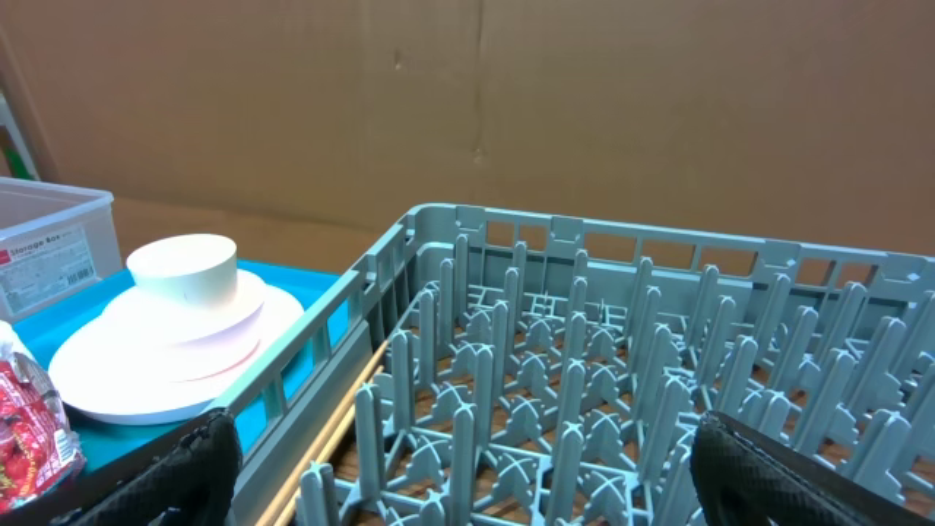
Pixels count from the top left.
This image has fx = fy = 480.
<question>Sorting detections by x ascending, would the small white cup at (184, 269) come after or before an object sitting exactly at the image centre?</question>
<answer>before</answer>
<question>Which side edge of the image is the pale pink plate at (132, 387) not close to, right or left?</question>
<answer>right</answer>
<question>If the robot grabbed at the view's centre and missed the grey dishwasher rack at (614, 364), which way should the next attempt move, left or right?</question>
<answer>right</answer>
